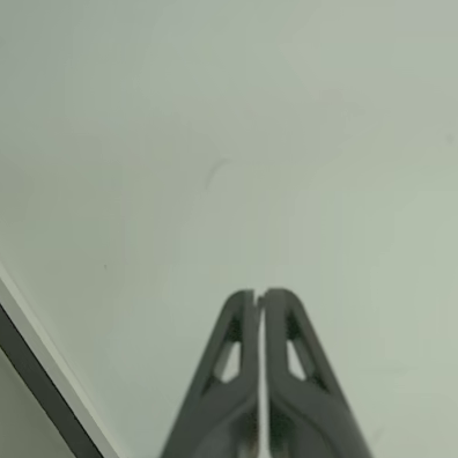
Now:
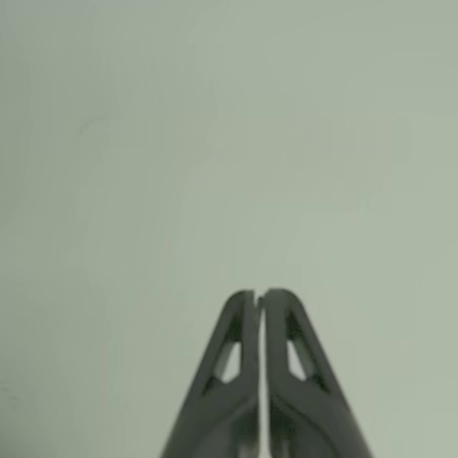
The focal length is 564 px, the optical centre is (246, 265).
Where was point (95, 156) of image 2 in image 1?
[224, 194]
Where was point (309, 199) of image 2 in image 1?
[440, 170]
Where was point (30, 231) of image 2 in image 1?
[187, 279]
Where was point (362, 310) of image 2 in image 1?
out of view
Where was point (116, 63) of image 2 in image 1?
[218, 103]
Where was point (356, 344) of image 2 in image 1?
out of view
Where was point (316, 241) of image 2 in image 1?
out of view
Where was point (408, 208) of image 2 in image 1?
out of view
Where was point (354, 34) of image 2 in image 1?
out of view
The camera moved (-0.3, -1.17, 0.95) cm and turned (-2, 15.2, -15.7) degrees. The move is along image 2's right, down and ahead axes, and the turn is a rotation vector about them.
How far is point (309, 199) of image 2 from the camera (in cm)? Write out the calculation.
In image 1: (440, 170)
Lens distortion: small
Corrected for the turn = (440, 170) rotated by (2, -15.2, 15.7) degrees = (305, 189)
Shift in y = 189 − 199 = -10 px
Pixels from centre = 189 − 265 = -76 px
Depth = (focal length × move down − pixels from centre × move ahead) / shift = (564 × (-1.17) − (-76) × 0.95) / (-10) = (-659.88 − (-72.2)) / (-10) = -587.68 / (-10) = 58.8 cm
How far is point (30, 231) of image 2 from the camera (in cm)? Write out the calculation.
In image 1: (187, 279)
Lens distortion: small
Corrected for the turn = (187, 279) rotated by (2, -15.2, 15.7) degrees = (31, 221)
Shift in y = 221 − 231 = -10 px
Pixels from centre = 221 − 265 = -44 px
Depth = (focal length × move down − pixels from centre × move ahead) / shift = (564 × (-1.17) − (-44) × 0.95) / (-10) = (-659.88 − (-41.8)) / (-10) = -618.08 / (-10) = 61.8 cm
